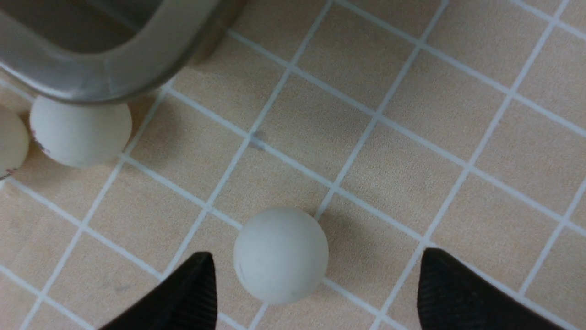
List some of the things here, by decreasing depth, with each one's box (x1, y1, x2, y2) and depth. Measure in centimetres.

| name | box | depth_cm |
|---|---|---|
| white ball | [0, 109, 29, 180] | 18.6 |
| white ball | [30, 97, 132, 167] | 16.8 |
| white ball | [233, 207, 328, 304] | 15.9 |

